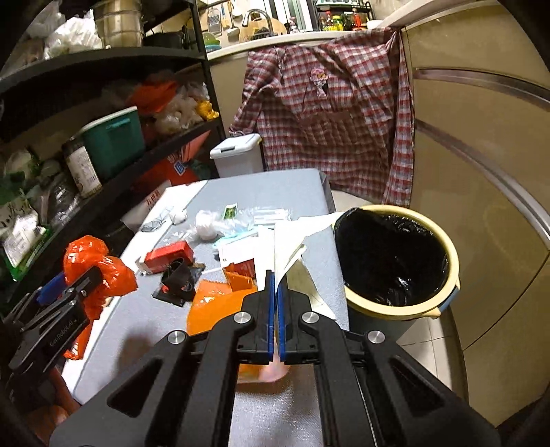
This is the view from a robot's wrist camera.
How far does the spot at (359, 93) lie from the point of view of this shot? Answer: approx. 60.2cm
Is it the spot at (241, 233) or the spot at (392, 246) that's farther from the camera? Answer: the spot at (392, 246)
What depth does the camera see the spot at (376, 248) at? Answer: approx. 42.6cm
Work out how far the spot at (119, 88) is from the camera's viewpoint. Answer: approx. 47.5cm
